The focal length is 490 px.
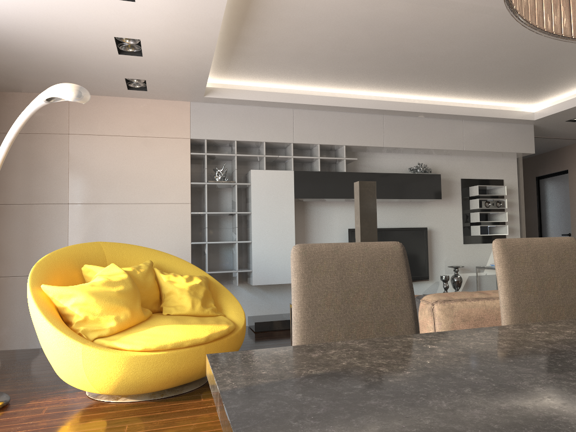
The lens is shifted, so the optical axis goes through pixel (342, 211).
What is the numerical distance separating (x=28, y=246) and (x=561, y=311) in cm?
491

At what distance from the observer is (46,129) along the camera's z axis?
4.89 meters

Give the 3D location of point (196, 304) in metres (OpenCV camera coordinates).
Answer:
(-1.08, 0.69, 3.66)

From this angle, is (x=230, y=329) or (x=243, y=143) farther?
(x=243, y=143)

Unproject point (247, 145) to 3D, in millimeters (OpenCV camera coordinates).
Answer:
(-1107, -764, 5759)

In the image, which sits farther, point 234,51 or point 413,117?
point 413,117

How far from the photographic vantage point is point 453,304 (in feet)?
8.23

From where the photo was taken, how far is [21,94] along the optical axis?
4.87m

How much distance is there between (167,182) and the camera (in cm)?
520

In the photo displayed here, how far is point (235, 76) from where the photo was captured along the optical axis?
514 cm

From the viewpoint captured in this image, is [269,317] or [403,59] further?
[269,317]

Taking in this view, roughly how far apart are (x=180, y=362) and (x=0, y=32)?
2.66 m

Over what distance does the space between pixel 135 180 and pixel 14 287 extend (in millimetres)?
1506

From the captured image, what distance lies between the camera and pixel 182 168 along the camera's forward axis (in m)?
5.26

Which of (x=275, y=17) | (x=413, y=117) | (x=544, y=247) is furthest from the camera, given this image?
(x=413, y=117)

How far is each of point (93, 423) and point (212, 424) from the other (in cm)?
67

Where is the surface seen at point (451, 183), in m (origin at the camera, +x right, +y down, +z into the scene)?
(1.51, -0.38, 6.80)

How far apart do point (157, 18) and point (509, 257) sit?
2878mm

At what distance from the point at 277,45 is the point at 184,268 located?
6.83ft

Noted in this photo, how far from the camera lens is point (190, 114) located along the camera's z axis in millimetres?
5328

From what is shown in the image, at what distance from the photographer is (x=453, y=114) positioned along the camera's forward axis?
617cm

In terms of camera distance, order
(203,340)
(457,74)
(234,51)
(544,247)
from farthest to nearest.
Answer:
(457,74)
(234,51)
(203,340)
(544,247)

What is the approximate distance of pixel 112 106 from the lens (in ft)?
16.7
